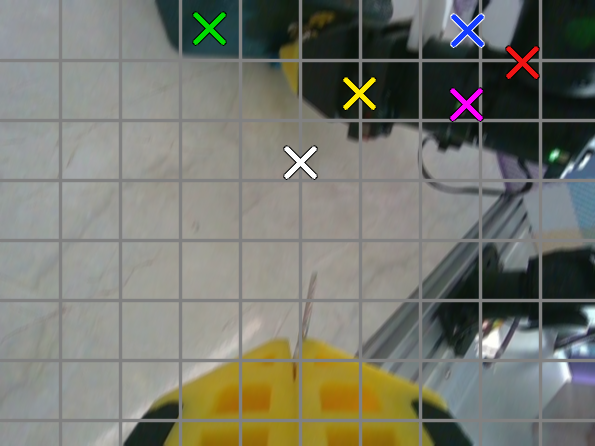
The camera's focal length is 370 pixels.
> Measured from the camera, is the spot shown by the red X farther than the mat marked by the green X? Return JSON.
{"answer": false}
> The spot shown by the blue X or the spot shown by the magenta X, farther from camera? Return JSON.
{"answer": "spot shown by the blue X"}
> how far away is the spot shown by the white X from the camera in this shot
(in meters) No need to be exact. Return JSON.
{"answer_m": 0.31}
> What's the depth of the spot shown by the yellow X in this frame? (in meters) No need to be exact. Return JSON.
{"answer_m": 0.22}
